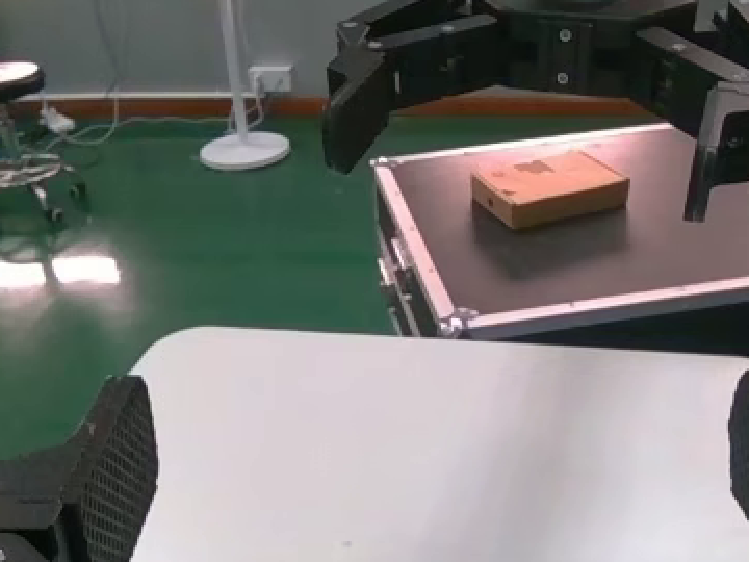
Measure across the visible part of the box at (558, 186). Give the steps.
Actual span ≈ 27.1 cm
Edge pixels: (479, 205), (616, 173)
Span in the image = √((616 − 479)² + (205 − 173)²) = 141 px
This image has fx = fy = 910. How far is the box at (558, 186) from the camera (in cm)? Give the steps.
Depth = focal length × actual span ÷ span in the image = 910 × 27.1 ÷ 141 = 174.9 cm
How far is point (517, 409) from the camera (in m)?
0.724
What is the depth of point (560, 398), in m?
0.735
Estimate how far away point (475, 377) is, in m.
0.762
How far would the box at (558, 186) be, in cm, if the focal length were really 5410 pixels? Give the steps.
Depth = focal length × actual span ÷ span in the image = 5410 × 27.1 ÷ 141 = 1039.8 cm
